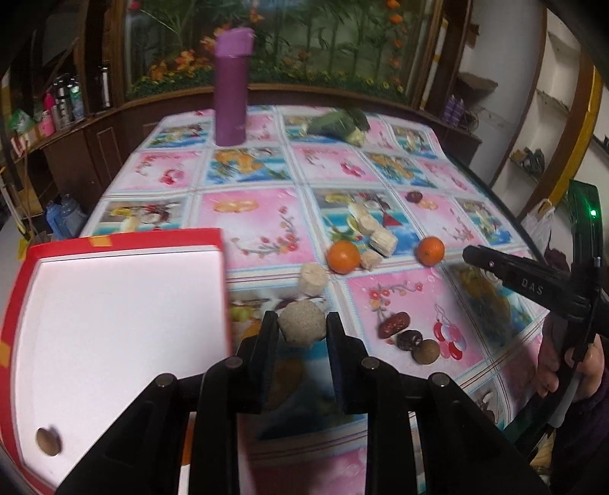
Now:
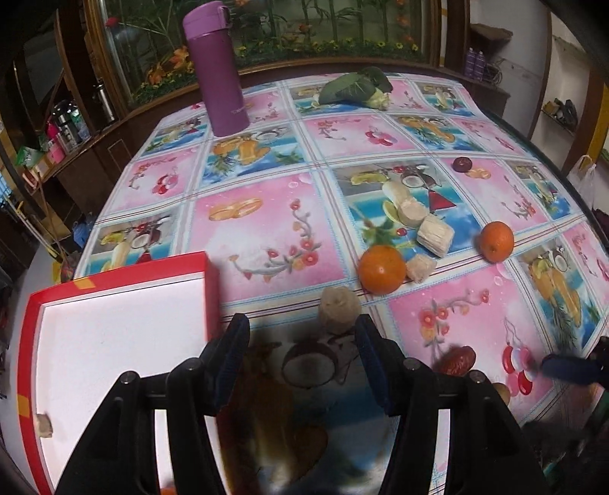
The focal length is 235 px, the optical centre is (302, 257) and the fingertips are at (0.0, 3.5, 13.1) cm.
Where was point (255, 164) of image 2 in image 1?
[252, 175]
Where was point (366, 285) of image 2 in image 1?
[332, 266]
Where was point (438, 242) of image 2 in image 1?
[385, 245]
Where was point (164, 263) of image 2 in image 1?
[184, 234]
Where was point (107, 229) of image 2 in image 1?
[115, 203]
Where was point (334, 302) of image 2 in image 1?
[311, 271]
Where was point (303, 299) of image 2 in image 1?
[286, 272]
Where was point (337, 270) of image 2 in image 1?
[311, 256]
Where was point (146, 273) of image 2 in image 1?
[165, 240]
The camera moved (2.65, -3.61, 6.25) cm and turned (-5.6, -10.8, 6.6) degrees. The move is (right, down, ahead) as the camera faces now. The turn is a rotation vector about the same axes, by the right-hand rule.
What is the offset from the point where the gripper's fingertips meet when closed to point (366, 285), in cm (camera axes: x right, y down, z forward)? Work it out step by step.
In image 1: (332, 266)
Lens distortion: small
With the camera's turn undone = (332, 266) rotated by (5.6, 10.8, -6.6) degrees = (378, 237)
Shift in y = 237 - 285 = -48 px
Pixels from centre = 237 - 257 = -20 px
Depth = (focal length * move down - pixels from centre * move ahead) / shift = (235 * (-3.61) - (-20) * 6.25) / (-48) = (-848.35 - (-125)) / (-48) = -723.35 / (-48) = 15.1 cm
Right of the camera = (x - centre x) * depth / focal length = (366 - 302) * 15.1 / 235 = 4.1 cm
Down from the camera = (y - centre y) * depth / focal length = (285 - 257) * 15.1 / 235 = 1.8 cm
From the fingertips = (right, down, depth) - fingertips = (4.1, 1.8, 15.1) - (0.0, 3.5, 13.1) = (4.1, -1.7, 2.0) cm
Would the fingertips close on that exact spot? no
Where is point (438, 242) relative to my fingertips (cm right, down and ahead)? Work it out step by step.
In image 1: (385, 245)
Lens distortion: large, but it mostly cancels out here
With the camera's turn undone = (385, 245) rotated by (5.6, 10.8, -6.6) degrees = (437, 206)
Shift in y = 206 - 242 = -36 px
Pixels from centre = 206 - 257 = -51 px
Depth = (focal length * move down - pixels from centre * move ahead) / shift = (235 * (-3.61) - (-51) * 6.25) / (-36) = (-848.35 - (-318.75)) / (-36) = -529.6 / (-36) = 14.7 cm
Right of the camera ≈ 9.7 cm
Down from the camera ≈ -1.0 cm
From the fingertips = (right, down, depth) - fingertips = (9.7, -1.0, 14.7) - (0.0, 3.5, 13.1) = (9.7, -4.5, 1.6) cm
Would the fingertips close on that exact spot? no
